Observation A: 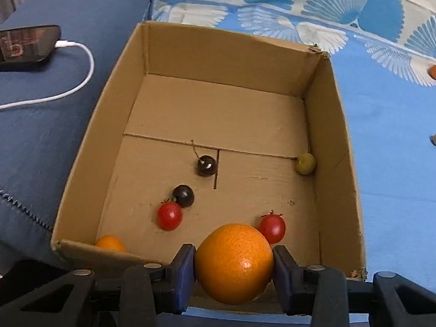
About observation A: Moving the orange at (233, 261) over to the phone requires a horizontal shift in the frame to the left.
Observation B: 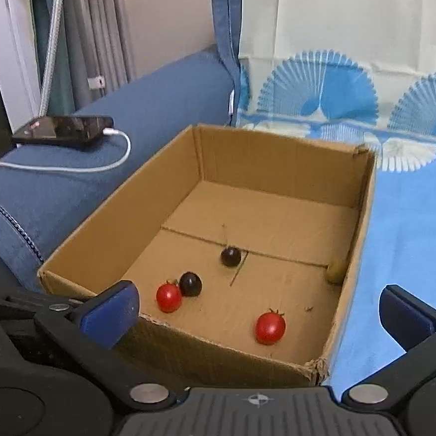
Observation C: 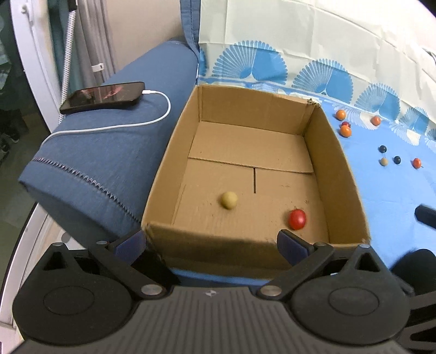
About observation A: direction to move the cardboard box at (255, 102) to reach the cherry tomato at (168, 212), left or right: left
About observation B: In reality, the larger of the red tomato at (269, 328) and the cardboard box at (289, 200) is the cardboard box.
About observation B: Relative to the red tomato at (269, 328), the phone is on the left in the image.
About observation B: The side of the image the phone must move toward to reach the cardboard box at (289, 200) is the right.
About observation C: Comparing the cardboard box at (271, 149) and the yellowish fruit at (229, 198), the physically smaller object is the yellowish fruit.
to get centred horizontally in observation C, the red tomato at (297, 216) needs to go left.
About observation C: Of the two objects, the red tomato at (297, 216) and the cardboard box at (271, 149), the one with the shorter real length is the red tomato.
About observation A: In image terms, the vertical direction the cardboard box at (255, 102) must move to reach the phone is up.
